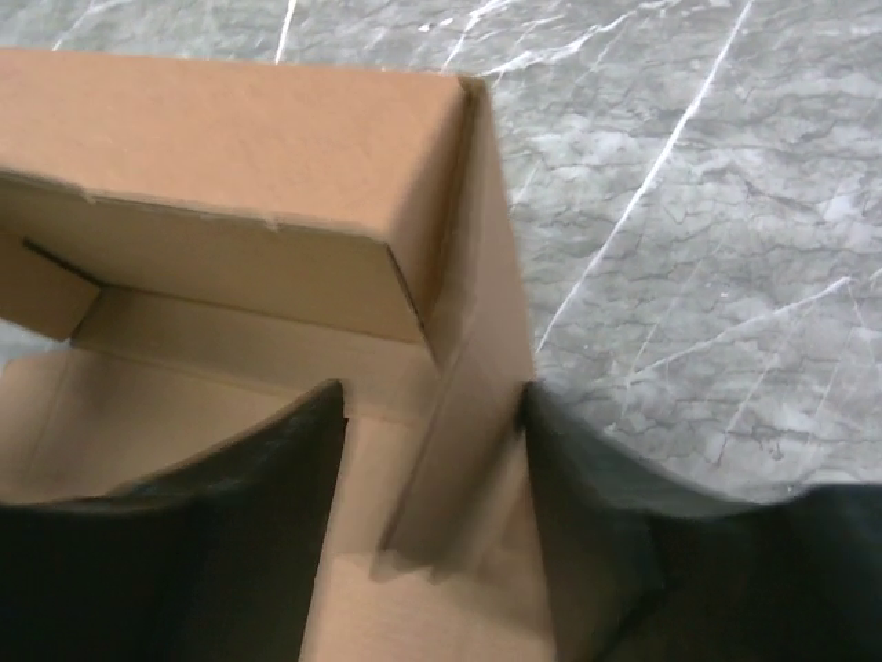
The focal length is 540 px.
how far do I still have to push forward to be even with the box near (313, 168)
0.022 m
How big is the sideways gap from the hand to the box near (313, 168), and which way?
left: 0.025 m
